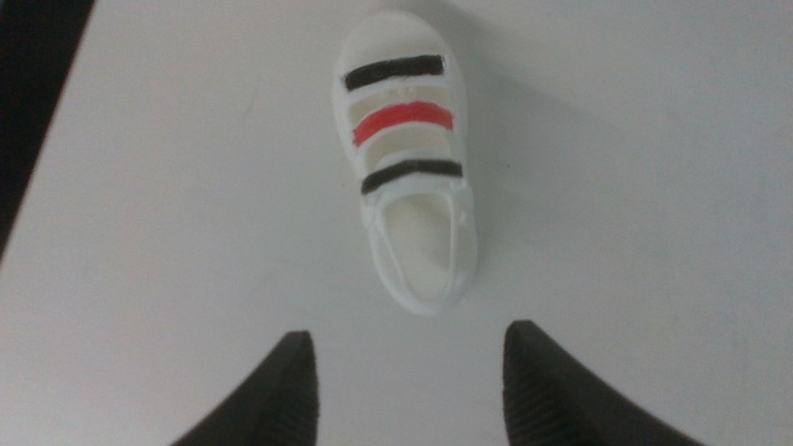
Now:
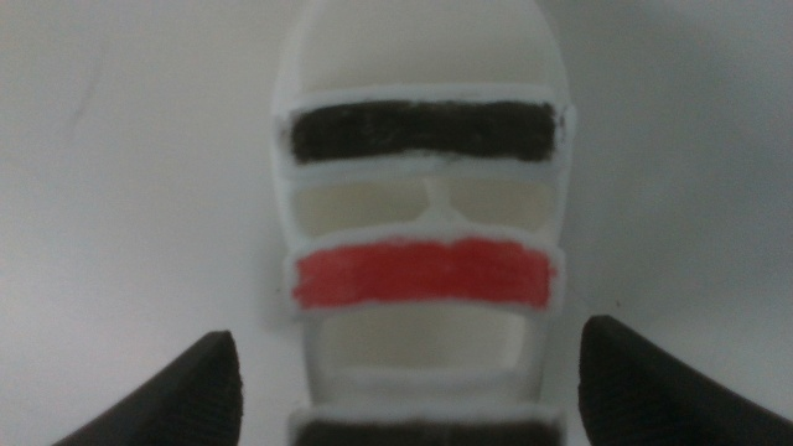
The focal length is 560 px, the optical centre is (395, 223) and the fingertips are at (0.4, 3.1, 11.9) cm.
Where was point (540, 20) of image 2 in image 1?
[430, 27]
